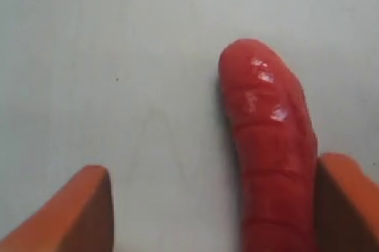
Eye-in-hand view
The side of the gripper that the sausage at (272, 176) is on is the right.
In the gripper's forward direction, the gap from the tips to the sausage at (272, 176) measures 0.040 meters.
